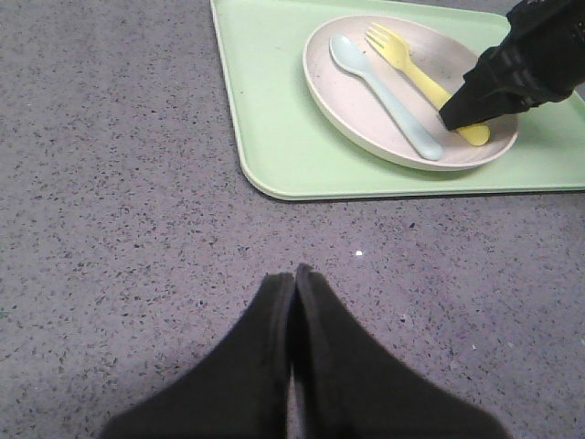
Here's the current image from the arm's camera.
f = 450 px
Query: please estimate depth for the point at (x=32, y=173)
(in mm) A rough figure will do. Tell me briefly.
Result: The depth is 288 mm.
Query: please estimate depth for the point at (x=173, y=329)
(in mm) A rough figure will do. Tell me briefly.
Result: The depth is 250 mm.
Query: please estimate depth for the point at (x=182, y=222)
(in mm) A rough figure will do. Tell me briefly.
Result: The depth is 291 mm.
Query: please estimate depth for the point at (x=179, y=328)
(in mm) A rough figure will do. Tell me briefly.
Result: The depth is 251 mm.
